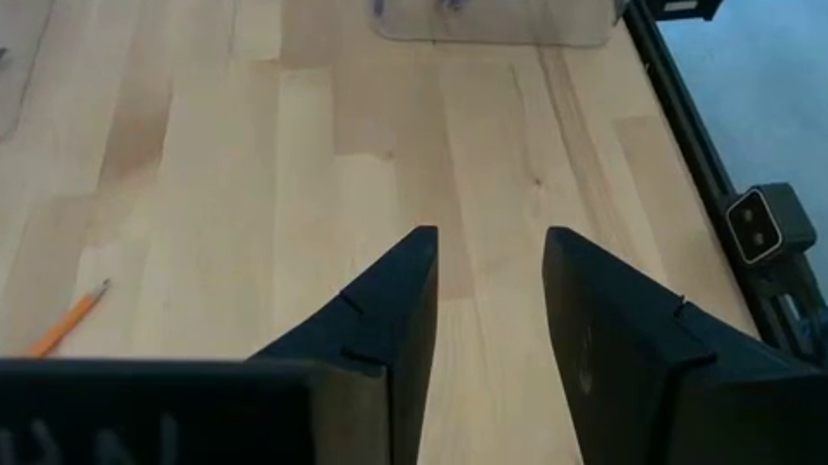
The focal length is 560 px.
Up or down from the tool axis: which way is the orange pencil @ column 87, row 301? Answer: down
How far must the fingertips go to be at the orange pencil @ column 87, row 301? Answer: ~39.6cm
